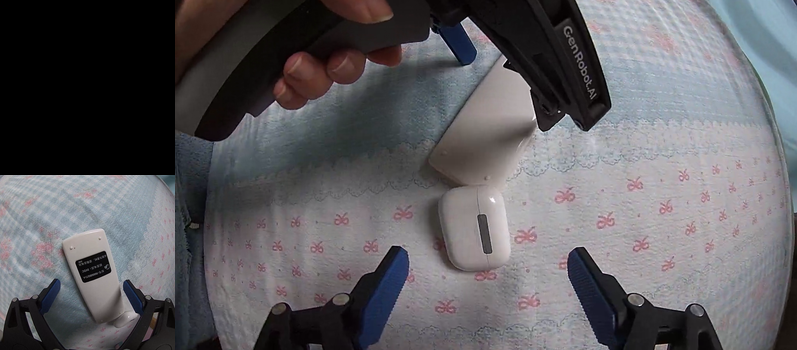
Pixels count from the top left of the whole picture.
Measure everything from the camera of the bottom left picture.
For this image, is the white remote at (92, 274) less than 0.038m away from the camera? No
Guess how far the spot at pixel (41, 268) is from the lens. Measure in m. About 0.093m
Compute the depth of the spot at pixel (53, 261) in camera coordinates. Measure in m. About 0.094m
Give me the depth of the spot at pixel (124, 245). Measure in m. About 0.102m
